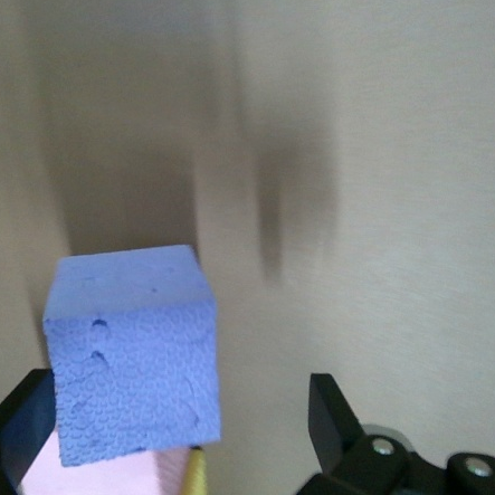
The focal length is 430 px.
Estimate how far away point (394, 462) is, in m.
0.099
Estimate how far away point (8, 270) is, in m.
0.226
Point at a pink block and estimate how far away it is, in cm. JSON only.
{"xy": [100, 478], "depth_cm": 17.9}
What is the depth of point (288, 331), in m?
0.209
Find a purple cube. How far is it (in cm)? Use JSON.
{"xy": [134, 351], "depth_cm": 12.6}
